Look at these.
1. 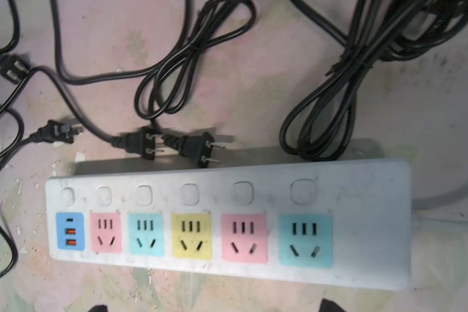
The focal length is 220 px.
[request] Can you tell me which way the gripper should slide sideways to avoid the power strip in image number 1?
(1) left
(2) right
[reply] 1
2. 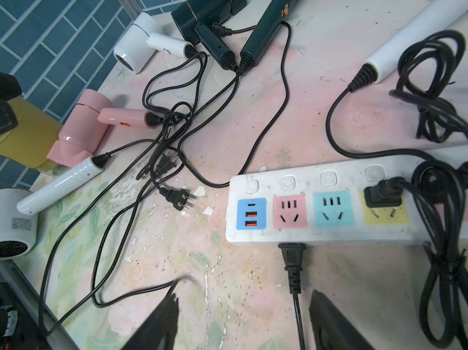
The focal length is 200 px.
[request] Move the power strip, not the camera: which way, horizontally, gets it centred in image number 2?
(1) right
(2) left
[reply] 2
